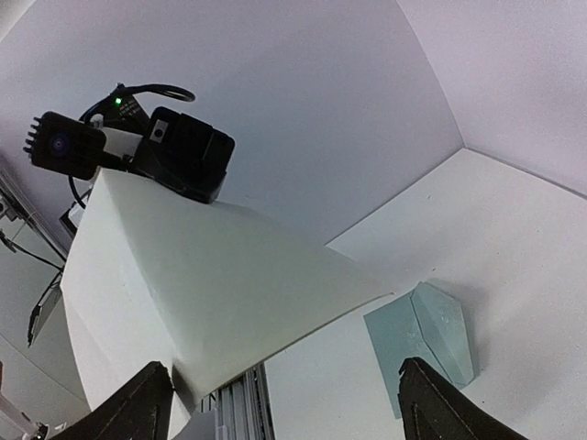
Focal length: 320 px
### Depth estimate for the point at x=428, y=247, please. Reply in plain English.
That's 59 centimetres.

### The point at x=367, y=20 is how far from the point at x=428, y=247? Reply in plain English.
That's roughly 53 centimetres.

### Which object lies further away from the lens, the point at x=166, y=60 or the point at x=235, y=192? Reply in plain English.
The point at x=235, y=192 is farther.

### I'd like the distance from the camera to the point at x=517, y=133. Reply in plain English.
About 53 centimetres.

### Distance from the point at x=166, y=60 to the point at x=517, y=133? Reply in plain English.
It's about 77 centimetres.

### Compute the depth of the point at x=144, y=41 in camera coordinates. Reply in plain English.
I'd estimate 57 centimetres.

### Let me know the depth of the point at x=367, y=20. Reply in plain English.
It's 62 centimetres away.

